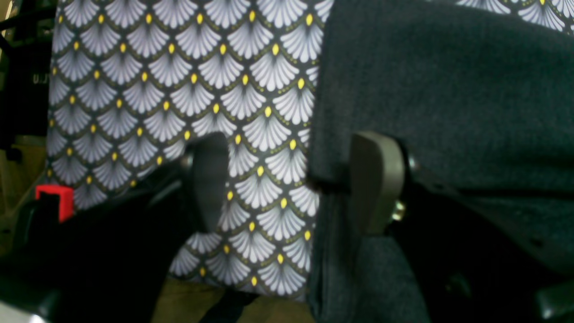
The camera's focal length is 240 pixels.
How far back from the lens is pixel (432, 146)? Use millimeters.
Somewhere near 146 millimeters.
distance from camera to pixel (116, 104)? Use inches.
Estimated at 7.1 inches.
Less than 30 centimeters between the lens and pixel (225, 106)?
Yep.
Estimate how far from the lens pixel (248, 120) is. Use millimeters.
That's 164 millimeters.
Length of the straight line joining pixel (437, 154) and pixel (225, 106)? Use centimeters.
About 13.8 centimeters, straight-line.
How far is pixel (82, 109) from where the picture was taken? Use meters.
The camera is 0.185 meters from pixel (82, 109).
